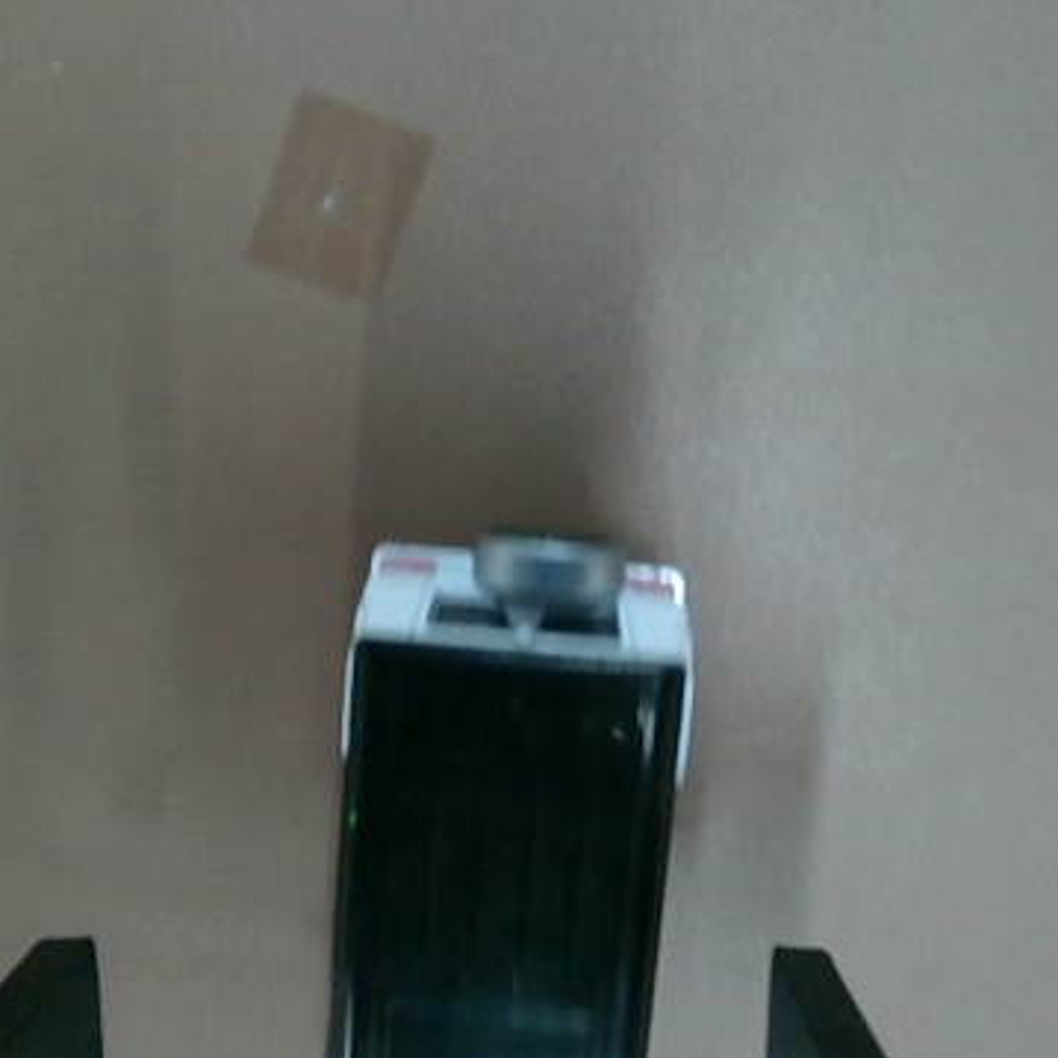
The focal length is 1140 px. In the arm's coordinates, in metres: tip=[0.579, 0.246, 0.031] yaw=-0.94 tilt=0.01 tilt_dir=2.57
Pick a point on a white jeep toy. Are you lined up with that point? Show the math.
White jeep toy: at (508, 882)
Spot straight below the gripper: (444, 976)
Gap right in the image ≈ 0.009 m
Gap up in the image ≈ 0.023 m
Image right, in the arm's axes = (cos(yaw), sin(yaw)) = (cos(-0.94), sin(-0.94)) = (0.590, -0.808)
Image up, in the arm's axes = (-sin(yaw), cos(yaw)) = (0.808, 0.590)
Move = gap right × image right + gap up × image up = 0.009 × (0.590, -0.808) + 0.023 × (0.808, 0.590) = (0.024, 0.006) m
New position = tip + move = (0.579, 0.246) + (0.024, 0.006) = (0.603, 0.252) m
Length of the move = √(0.024² + 0.006²) = 0.025 m
Lined up (within 0.02 m)? 0.025 ≥ 0.02, so no
